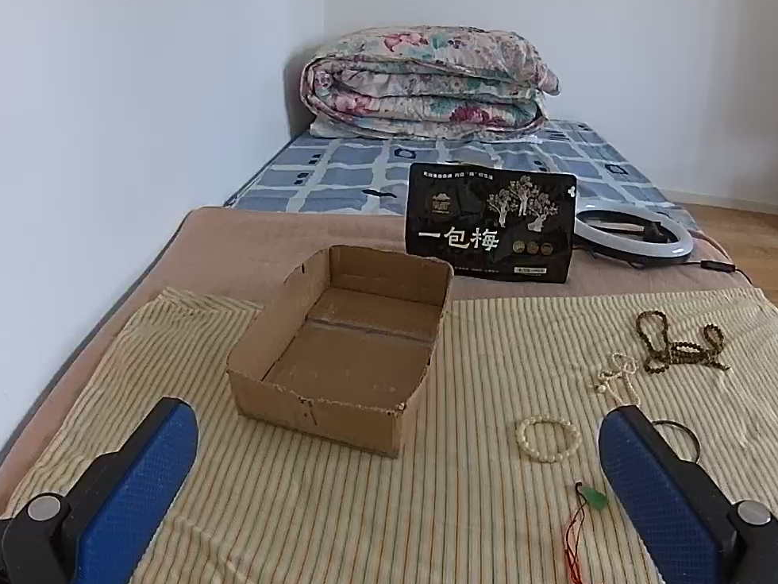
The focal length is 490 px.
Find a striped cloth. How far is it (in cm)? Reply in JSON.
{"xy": [327, 574], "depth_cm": 30.7}
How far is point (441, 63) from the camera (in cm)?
127.4
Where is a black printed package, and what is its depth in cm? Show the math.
Pixel: (494, 222)
Edge pixels: (406, 214), (572, 230)
Span in pixels = sqrt((572 - 406)^2 + (230 - 214)^2) = 167 px
True span: about 23.4 cm
Depth = focal length * true span / span in pixels = 490 * 23.4 / 167 = 68.7 cm
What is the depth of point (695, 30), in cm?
155.4
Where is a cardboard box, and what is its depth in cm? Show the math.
Pixel: (332, 359)
Edge pixels: (255, 317), (429, 362)
Span in pixels = sqrt((429 - 255)^2 + (362 - 317)^2) = 180 px
True span: about 19.0 cm
Depth = focal length * true span / span in pixels = 490 * 19.0 / 180 = 51.7 cm
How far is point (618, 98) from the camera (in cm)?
174.5
